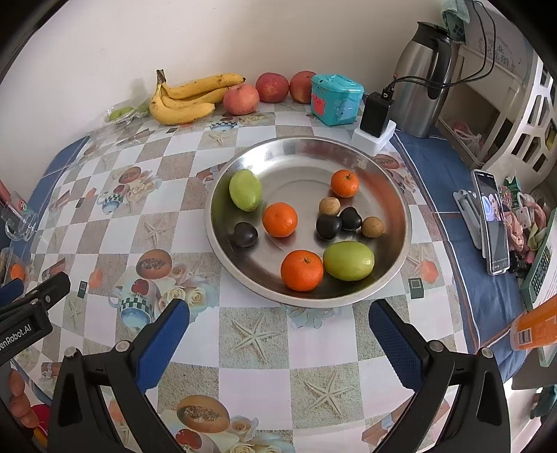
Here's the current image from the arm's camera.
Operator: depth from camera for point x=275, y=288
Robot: around 7.4 inches
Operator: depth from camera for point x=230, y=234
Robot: around 9.0 inches
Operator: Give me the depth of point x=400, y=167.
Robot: around 11.8 inches
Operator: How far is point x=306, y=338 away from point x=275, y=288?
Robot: around 2.3 inches
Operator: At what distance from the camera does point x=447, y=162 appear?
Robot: around 12.6 inches
